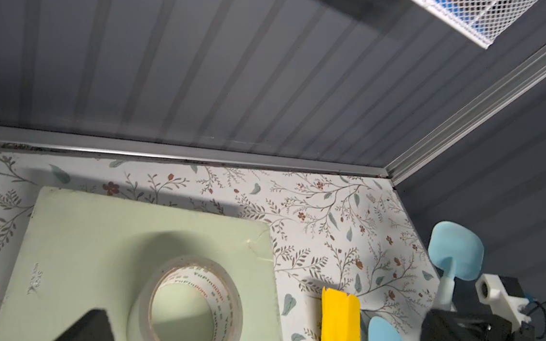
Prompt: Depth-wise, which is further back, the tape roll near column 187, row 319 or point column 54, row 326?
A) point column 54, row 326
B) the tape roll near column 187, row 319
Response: B)

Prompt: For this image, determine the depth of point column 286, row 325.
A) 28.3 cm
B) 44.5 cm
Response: B)

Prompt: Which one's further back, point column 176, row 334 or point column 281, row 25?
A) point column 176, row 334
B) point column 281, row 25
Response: B)

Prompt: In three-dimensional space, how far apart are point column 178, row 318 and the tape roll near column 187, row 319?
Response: 1.0 cm

